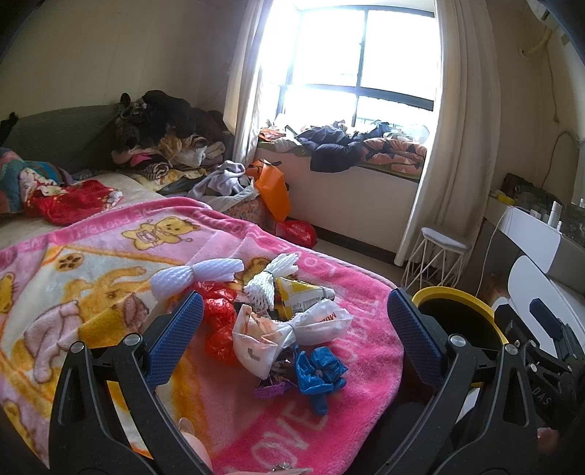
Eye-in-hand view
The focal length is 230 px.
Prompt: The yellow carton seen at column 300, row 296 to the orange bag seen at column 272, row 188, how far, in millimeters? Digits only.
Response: 1335

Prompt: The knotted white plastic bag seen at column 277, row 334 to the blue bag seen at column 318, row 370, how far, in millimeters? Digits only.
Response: 66

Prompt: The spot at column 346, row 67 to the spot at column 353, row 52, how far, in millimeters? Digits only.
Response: 220

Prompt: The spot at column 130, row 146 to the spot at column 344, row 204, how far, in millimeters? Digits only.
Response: 1678

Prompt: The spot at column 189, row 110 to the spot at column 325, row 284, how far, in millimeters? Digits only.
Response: 1680

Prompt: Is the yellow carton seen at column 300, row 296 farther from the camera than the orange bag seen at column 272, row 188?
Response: no

